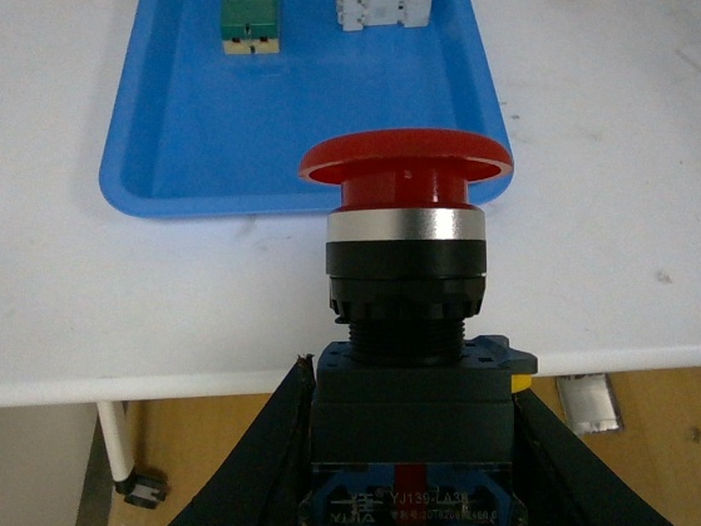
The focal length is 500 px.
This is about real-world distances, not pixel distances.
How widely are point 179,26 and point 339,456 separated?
437 millimetres

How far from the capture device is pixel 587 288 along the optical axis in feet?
1.046

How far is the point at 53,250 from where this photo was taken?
32.5 cm

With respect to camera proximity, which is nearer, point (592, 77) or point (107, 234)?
point (107, 234)

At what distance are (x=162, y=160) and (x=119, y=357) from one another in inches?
5.72

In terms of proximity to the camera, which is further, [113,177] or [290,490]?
[113,177]

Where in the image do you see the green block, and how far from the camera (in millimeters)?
(251,0), 397 millimeters

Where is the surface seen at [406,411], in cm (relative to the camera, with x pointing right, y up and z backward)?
(0.9, -2.3, -7.7)

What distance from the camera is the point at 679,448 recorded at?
92.9cm

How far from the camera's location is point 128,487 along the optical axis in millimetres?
885

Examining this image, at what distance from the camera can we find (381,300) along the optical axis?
0.258ft

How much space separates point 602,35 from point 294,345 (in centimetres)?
38.1

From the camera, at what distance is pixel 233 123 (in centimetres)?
37.6

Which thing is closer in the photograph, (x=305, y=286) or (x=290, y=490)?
(x=290, y=490)

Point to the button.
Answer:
(406, 264)

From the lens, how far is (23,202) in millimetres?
341

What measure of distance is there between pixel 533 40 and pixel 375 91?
0.155 meters

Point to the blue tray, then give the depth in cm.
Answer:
[176, 113], 38.0 cm

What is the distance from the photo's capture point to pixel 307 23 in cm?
42.7

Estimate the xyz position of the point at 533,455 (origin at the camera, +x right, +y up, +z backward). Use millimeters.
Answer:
(28, -29, -75)
